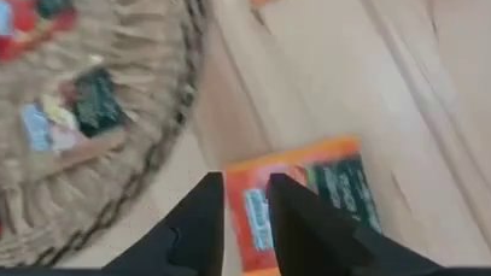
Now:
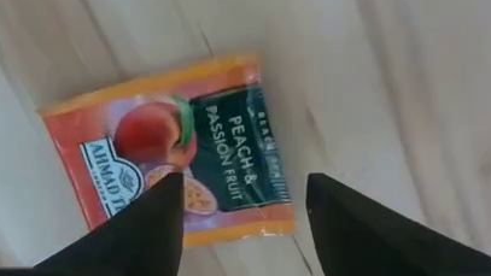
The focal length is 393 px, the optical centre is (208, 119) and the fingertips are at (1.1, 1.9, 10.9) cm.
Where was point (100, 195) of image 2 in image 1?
[251, 225]
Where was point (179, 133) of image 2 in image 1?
[306, 184]
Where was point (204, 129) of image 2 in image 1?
[322, 183]
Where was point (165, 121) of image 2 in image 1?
[298, 176]
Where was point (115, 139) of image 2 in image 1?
[265, 187]
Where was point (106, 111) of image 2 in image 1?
[261, 170]
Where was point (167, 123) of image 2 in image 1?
[298, 178]
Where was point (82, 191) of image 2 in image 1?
[240, 222]
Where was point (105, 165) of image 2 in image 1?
[257, 205]
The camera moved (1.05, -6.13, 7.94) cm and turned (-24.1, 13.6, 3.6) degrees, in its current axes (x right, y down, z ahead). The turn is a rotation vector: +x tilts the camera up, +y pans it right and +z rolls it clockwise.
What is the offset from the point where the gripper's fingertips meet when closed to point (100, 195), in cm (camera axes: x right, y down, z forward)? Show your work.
Same point in image 1: (251, 225)
Lens distortion: small
Without the rotation = (251, 225) rotated by (24.1, -13.6, -3.6) degrees = (157, 56)
Parallax in y = 56 - 195 = -139 px
Pixels from centre = 56 - 119 = -63 px
Depth = (focal length × move down - pixels from centre × move ahead) / parallax = (393 × (-6.13) - (-63) × 7.94) / (-139) = (-2409.09 - (-500.22)) / (-139) = -1908.87 / (-139) = 13.7 cm
Right of the camera = (x - centre x) × depth / focal length = (100 - 208) × 13.7 / 393 = -3.8 cm
Down from the camera = (y - centre y) × depth / focal length = (195 - 119) × 13.7 / 393 = 2.6 cm
From the fingertips = (right, down, depth) - fingertips = (-3.8, 2.6, 13.7) - (1.1, 1.9, 10.9) = (-4.9, 0.7, 2.8) cm
Between the fingers? no
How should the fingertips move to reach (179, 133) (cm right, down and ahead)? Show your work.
Same point in image 1: (306, 184)
Lens distortion: small
Without the rotation = (306, 184) rotated by (24.1, -13.6, -3.6) degrees = (209, 12)
Parallax in y = 12 - 133 = -121 px
Pixels from centre = 12 - 119 = -107 px
Depth = (focal length × move down - pixels from centre × move ahead) / parallax = (393 × (-6.13) - (-107) × 7.94) / (-121) = (-2409.09 - (-849.58)) / (-121) = -1559.51 / (-121) = 12.9 cm
Right of the camera = (x - centre x) × depth / focal length = (179 - 208) × 12.9 / 393 = -1.0 cm
Down from the camera = (y - centre y) × depth / focal length = (133 - 119) × 12.9 / 393 = 0.5 cm
From the fingertips = (right, down, depth) - fingertips = (-1.0, 0.5, 12.9) - (1.1, 1.9, 10.9) = (-2.1, -1.4, 2.0) cm
Between the fingers? no
